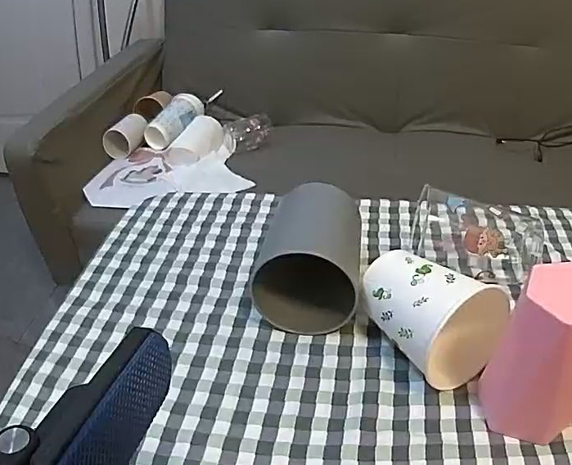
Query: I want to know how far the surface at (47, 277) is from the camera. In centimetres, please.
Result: 122.3 cm.
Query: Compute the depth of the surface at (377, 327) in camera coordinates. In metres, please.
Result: 0.351 m.
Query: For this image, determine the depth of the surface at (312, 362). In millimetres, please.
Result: 327 mm.
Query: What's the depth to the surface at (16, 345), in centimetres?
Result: 103.0 cm.
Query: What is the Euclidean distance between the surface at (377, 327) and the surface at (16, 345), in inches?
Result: 39.0 in.
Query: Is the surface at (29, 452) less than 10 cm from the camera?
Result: Yes.
